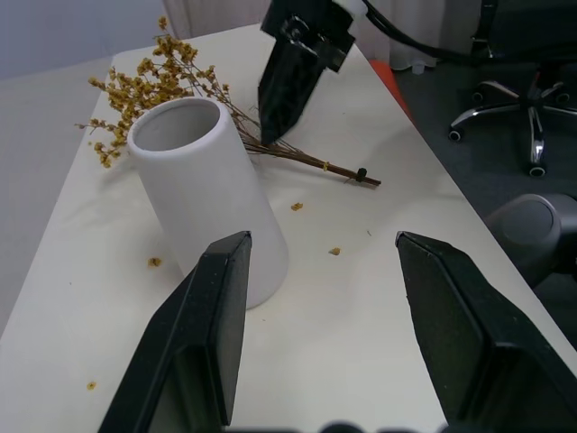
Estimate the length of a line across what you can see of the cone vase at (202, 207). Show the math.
True size ≈ 6.0 cm
Edges: (161, 226), (259, 182)
Size in the image = sqrt((259 - 161)^2 + (226 - 182)^2) = 107 px
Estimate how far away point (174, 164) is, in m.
0.167
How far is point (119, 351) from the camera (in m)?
0.237
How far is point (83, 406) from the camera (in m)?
0.216
